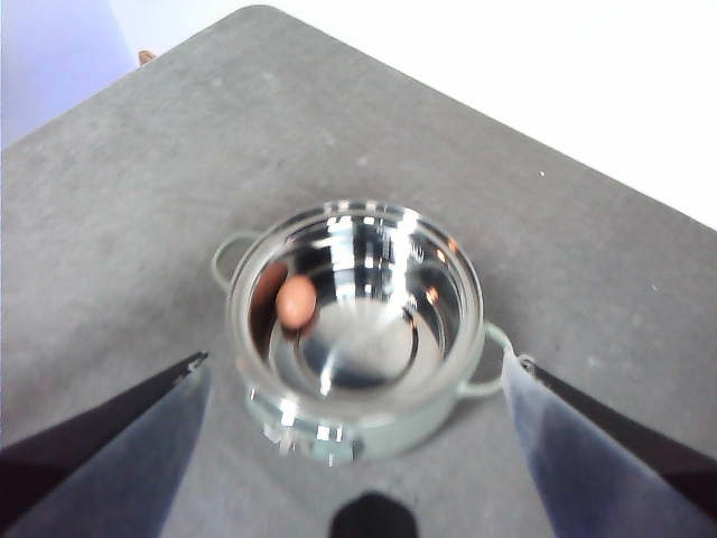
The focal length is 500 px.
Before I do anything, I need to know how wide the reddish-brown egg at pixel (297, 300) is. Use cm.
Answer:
about 4.1 centimetres
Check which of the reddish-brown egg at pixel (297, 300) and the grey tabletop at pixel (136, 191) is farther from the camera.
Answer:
the grey tabletop
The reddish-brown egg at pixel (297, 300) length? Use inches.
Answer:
about 2.4 inches
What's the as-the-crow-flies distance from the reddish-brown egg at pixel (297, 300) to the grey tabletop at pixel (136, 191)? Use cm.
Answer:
about 34.2 centimetres
